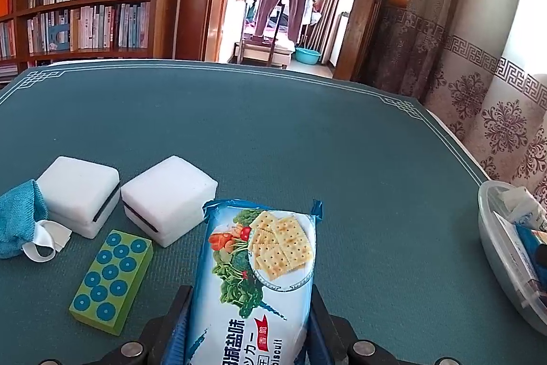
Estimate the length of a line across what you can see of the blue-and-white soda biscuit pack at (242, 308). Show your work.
Real span: about 4.1 cm
Opposite edges: (192, 303), (307, 316)
Span in the image = sqrt((307 - 192)^2 + (316 - 303)^2) = 116 px
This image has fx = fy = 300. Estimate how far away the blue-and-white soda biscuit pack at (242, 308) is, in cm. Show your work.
Distance from the camera = focal length * real span / span in the image = 300 * 4.1 / 116 = 10.6 cm
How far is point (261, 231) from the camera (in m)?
0.11
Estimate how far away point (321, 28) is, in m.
3.55
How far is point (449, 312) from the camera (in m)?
0.18
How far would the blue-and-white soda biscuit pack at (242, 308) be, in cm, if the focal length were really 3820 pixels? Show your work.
Distance from the camera = focal length * real span / span in the image = 3820 * 4.1 / 116 = 135.0 cm
